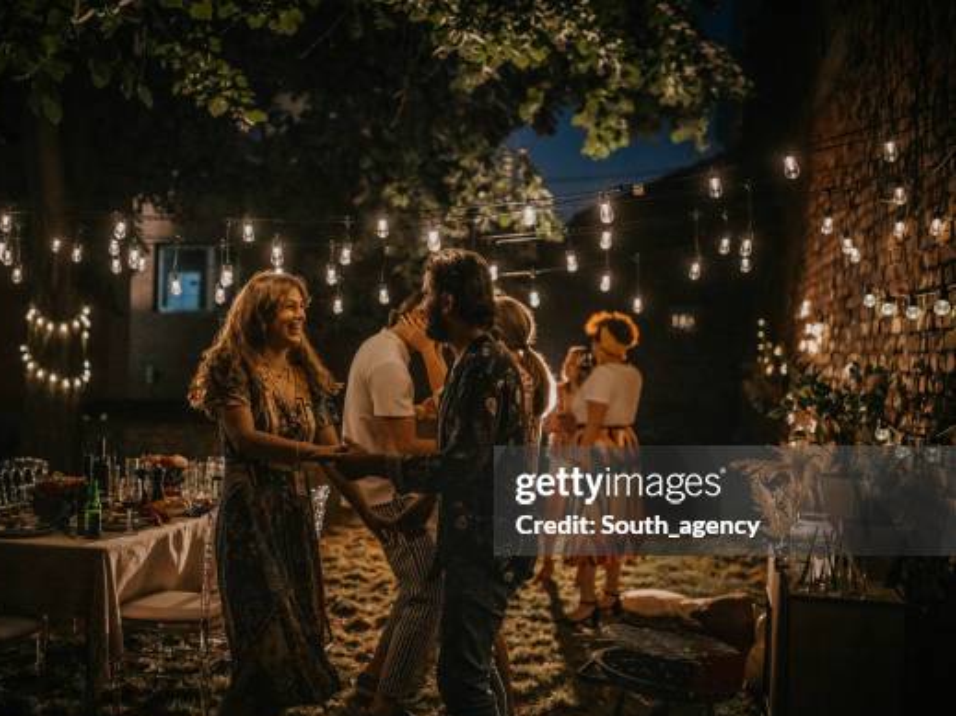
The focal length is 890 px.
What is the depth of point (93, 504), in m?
4.168
